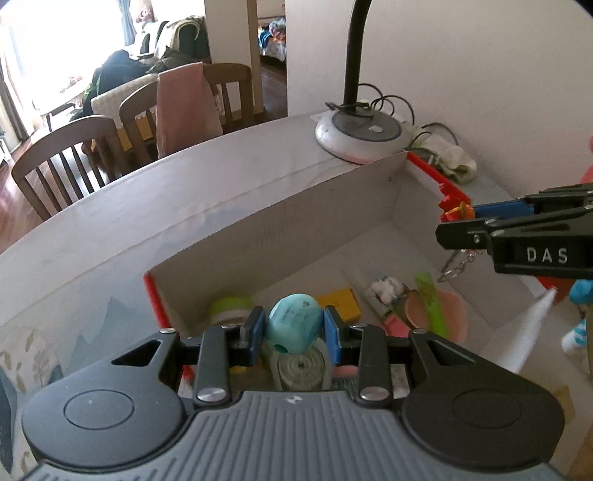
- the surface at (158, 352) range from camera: 7.7 centimeters
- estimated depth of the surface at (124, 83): 133.1 centimeters
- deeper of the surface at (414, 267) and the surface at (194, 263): The surface at (414, 267)
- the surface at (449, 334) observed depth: 22.9 centimeters
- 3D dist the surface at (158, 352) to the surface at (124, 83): 198.7 centimeters
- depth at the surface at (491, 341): 23.7 centimeters
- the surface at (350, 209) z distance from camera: 27.4 centimeters
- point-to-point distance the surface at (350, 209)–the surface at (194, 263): 15.8 centimeters
